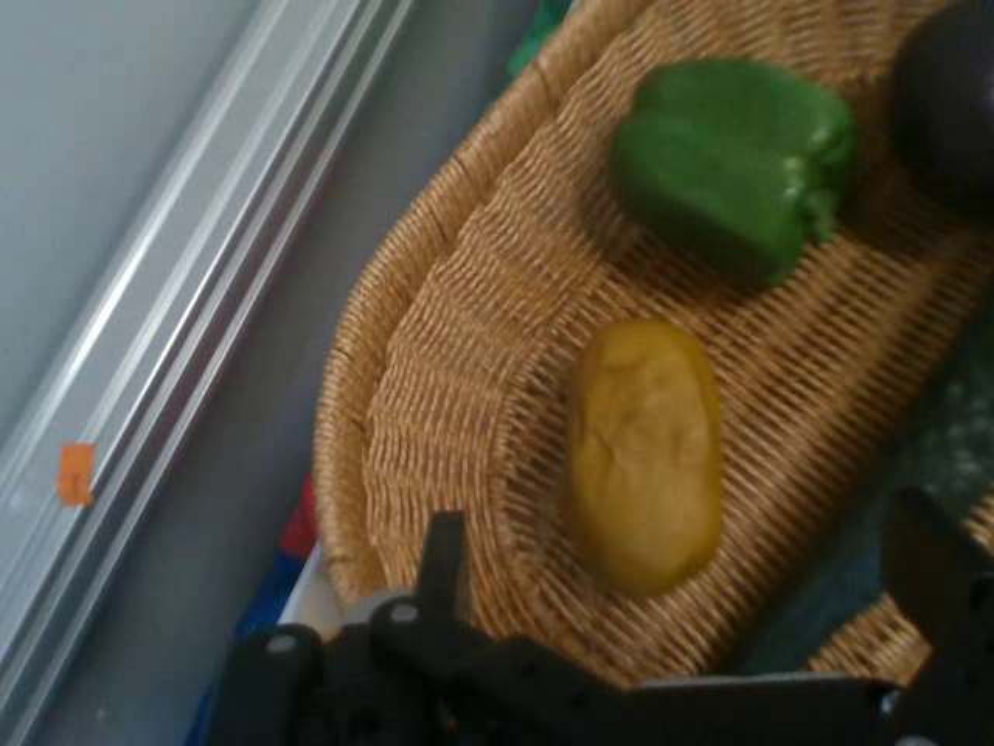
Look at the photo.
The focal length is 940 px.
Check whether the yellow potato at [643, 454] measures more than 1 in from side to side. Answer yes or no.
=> yes
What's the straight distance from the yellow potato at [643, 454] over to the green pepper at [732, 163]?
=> about 4.2 in
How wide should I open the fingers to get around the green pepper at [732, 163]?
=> about 3.3 in
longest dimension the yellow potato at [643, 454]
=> about 3.8 in
